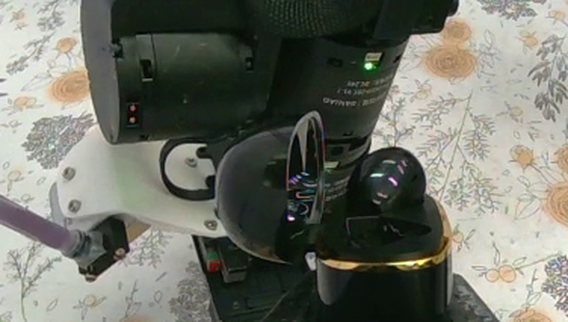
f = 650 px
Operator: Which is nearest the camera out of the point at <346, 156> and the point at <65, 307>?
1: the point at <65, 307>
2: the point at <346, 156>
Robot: 2
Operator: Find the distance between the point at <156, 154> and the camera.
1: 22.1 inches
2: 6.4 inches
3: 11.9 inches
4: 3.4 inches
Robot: 3
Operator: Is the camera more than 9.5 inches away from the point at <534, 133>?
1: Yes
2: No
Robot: 1
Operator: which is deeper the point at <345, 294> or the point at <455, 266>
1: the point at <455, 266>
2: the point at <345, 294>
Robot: 1
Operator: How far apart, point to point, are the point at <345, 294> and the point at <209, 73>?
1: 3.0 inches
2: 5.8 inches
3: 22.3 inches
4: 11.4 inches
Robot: 2
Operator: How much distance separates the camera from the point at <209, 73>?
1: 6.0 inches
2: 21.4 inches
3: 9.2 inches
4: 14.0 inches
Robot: 3
